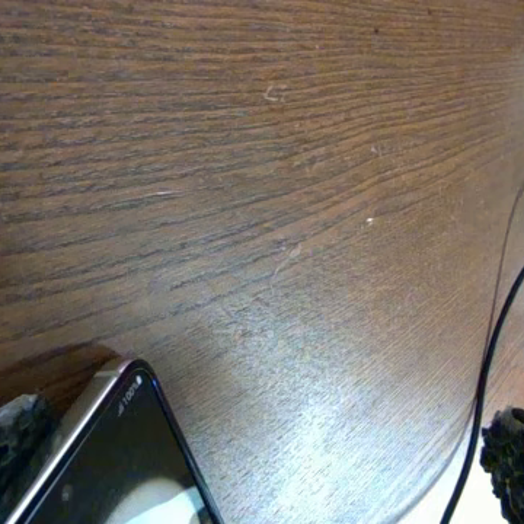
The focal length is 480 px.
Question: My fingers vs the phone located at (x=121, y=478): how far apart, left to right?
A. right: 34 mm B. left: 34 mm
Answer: B

